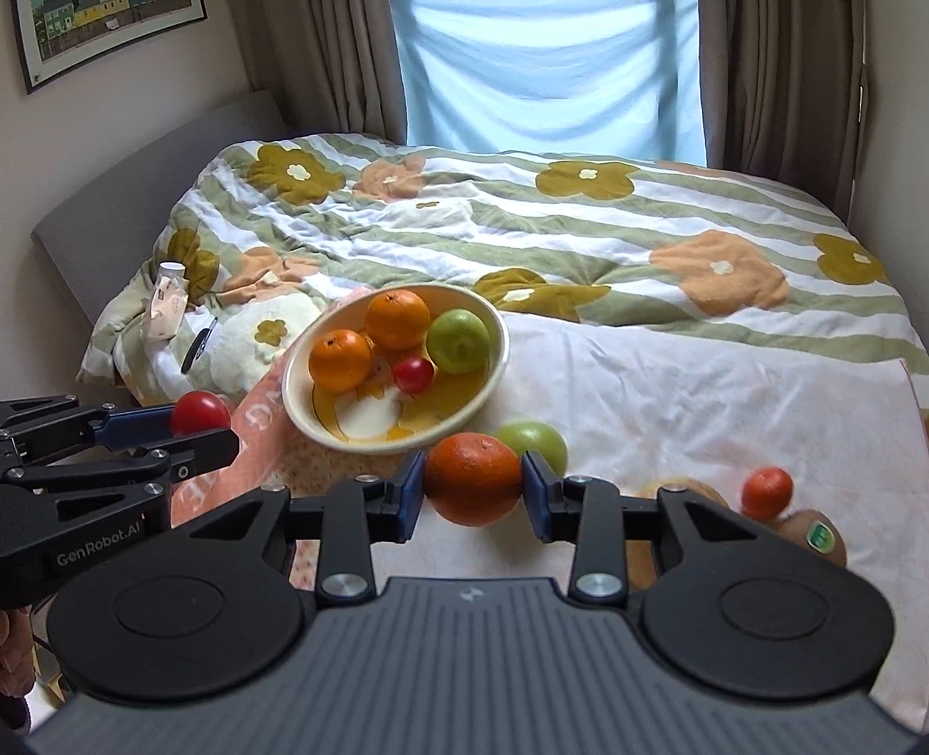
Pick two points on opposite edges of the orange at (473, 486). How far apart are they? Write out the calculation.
Real size ≈ 3.0 cm
Endpoints: (473, 432), (473, 527)
Size in pixels = 527 - 432 = 95 px
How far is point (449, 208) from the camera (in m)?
1.02
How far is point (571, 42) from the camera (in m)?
1.17
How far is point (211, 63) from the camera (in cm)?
115.0
